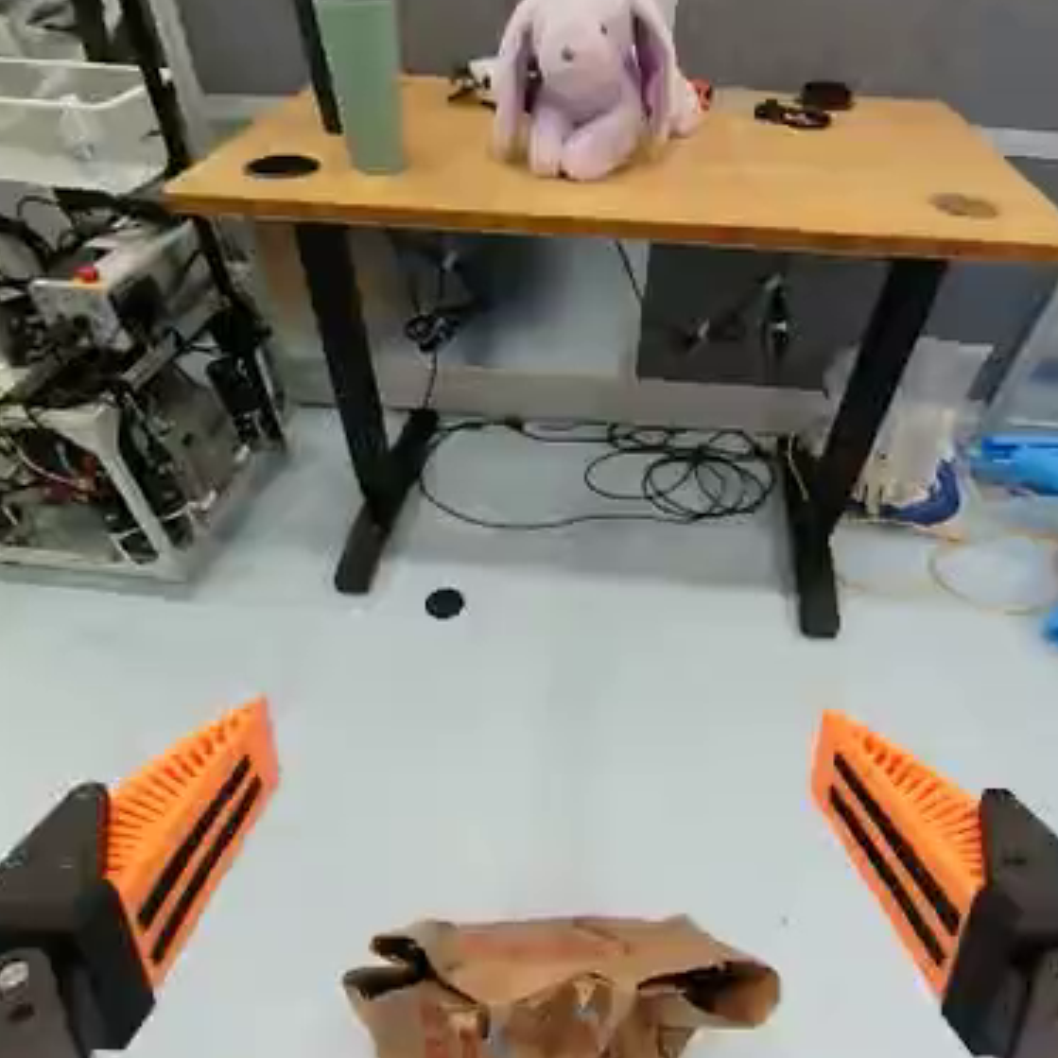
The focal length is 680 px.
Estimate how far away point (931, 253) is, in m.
0.753
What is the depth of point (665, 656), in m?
1.205
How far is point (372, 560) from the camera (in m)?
1.310
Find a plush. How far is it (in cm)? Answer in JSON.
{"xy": [588, 78], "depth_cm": 77.0}
